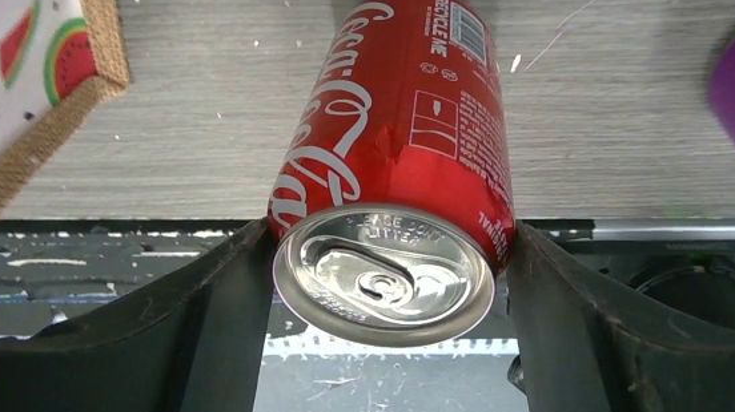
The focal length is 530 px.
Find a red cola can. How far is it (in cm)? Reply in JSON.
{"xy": [393, 218], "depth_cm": 11.3}
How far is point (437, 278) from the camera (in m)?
0.123
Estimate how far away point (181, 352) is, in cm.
8.4
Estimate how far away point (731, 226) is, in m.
0.287
